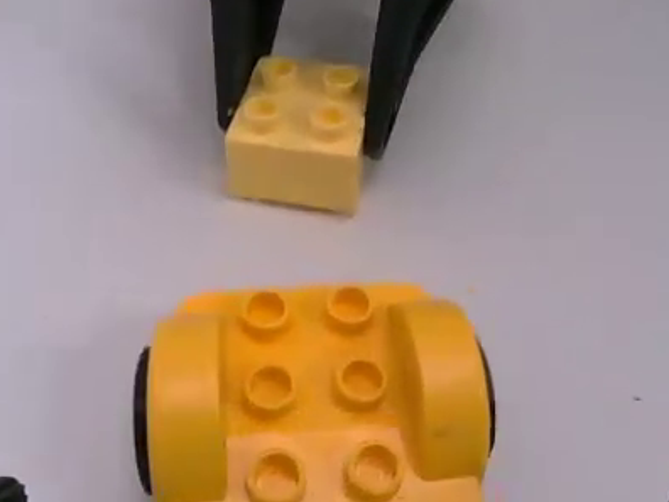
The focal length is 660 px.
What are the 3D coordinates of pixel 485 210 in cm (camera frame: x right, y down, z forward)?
(4.1, -1.1, 17.9)

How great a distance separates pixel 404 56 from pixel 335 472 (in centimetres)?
9.7

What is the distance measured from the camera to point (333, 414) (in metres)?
0.11

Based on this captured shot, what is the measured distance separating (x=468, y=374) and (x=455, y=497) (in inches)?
0.80

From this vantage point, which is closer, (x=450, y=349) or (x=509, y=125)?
(x=450, y=349)

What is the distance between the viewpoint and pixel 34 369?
0.463ft

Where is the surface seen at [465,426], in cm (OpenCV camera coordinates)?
(2.2, 2.9, 10.8)

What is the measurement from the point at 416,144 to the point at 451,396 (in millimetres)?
101

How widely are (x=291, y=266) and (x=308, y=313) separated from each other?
1.42 inches

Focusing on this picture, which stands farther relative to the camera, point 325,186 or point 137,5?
point 137,5

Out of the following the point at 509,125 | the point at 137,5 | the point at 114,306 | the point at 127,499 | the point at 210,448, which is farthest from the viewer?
the point at 137,5

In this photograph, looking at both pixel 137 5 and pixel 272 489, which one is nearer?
pixel 272 489

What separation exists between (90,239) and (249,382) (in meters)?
0.07

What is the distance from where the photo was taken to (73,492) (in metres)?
0.12

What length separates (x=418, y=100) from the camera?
20.6cm

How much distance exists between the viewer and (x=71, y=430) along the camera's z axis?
0.13 meters

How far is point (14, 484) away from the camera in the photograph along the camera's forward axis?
9.1cm

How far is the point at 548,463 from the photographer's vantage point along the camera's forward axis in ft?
0.44

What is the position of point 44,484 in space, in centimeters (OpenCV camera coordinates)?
(-5.6, 4.5, 12.6)

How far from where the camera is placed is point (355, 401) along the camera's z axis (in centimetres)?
11.2

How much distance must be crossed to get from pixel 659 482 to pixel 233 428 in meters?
0.09

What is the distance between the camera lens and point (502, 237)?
173 millimetres

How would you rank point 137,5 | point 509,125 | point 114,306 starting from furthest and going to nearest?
1. point 137,5
2. point 509,125
3. point 114,306
